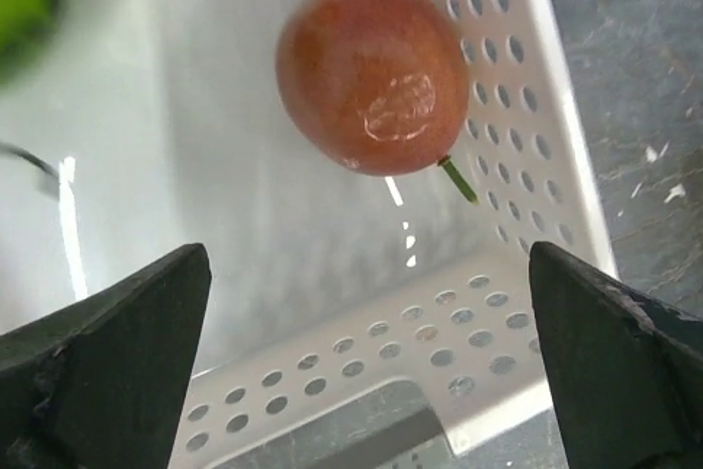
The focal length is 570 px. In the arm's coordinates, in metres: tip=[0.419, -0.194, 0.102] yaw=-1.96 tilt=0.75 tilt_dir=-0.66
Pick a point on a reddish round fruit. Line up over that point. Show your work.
Reddish round fruit: at (371, 70)
Spot straight below the gripper: (320, 199)
Offset right in the picture ≈ 0.008 m
Offset up in the picture ≈ 0.049 m
Picture right, in the arm's axes = (cos(yaw), sin(yaw)) = (cos(-1.96), sin(-1.96)) = (-0.379, -0.925)
Picture up, in the arm's axes = (-sin(yaw), cos(yaw)) = (0.925, -0.379)
Move = offset right × picture right + offset up × picture up = 0.008 × (-0.379, -0.925) + 0.049 × (0.925, -0.379) = (0.042, -0.026) m
Target = tip + move = (0.419, -0.194) + (0.042, -0.026) = (0.461, -0.220) m
Distance to move = √(0.042² + (-0.026)²) = 0.049 m
Lined up already (within 0.02 m)? 0.049 ≥ 0.02, so no
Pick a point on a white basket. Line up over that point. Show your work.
White basket: at (358, 283)
Spot straight below the gripper: (320, 199)
Offset right in the picture ≈ 0.016 m
Offset up in the picture ≈ -0.038 m
Picture right, in the arm's axes = (cos(yaw), sin(yaw)) = (cos(-1.96), sin(-1.96)) = (-0.379, -0.925)
Picture up, in the arm's axes = (-sin(yaw), cos(yaw)) = (0.925, -0.379)
Move = offset right × picture right + offset up × picture up = 0.016 × (-0.379, -0.925) + (-0.038) × (0.925, -0.379) = (-0.041, 0.000) m
Target = tip + move = (0.419, -0.194) + (-0.041, 0.000) = (0.378, -0.194) m
Distance to move = √((-0.041)² + 0.000²) = 0.041 m
Lined up already (within 0.02 m)? 0.041 ≥ 0.02, so no
